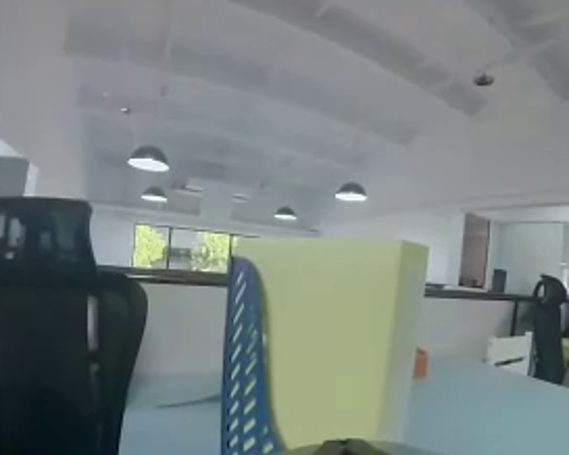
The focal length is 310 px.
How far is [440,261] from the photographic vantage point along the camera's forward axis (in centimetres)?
457.2

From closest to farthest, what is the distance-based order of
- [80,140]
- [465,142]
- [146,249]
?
[465,142], [80,140], [146,249]

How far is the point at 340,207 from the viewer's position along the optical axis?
6.03 meters

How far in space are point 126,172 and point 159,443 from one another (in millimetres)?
6235

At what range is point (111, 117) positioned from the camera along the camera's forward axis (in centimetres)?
469.8

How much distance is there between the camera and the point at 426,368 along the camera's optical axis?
2.715 ft

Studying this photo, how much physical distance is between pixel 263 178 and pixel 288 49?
9.447 ft

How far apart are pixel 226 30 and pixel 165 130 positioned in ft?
6.91

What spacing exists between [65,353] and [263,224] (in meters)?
5.76

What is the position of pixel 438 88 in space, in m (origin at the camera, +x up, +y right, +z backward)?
(1.837, 1.886, -3.629)

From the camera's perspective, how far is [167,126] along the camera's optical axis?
4872 millimetres

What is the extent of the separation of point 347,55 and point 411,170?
2270mm

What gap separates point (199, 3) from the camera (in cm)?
299.5

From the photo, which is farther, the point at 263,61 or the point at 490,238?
the point at 490,238

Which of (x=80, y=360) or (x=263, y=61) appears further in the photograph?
(x=263, y=61)

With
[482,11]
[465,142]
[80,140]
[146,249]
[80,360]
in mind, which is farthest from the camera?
[146,249]

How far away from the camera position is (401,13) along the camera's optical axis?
2.75 meters

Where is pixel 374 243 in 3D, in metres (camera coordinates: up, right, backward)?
(-0.010, 0.063, -0.218)

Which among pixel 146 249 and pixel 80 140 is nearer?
pixel 80 140

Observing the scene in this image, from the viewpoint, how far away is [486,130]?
3.84m

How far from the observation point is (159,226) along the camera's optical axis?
5902 millimetres

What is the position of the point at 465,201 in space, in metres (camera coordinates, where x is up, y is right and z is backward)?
(0.442, 2.558, -4.056)

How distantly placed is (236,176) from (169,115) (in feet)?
5.81
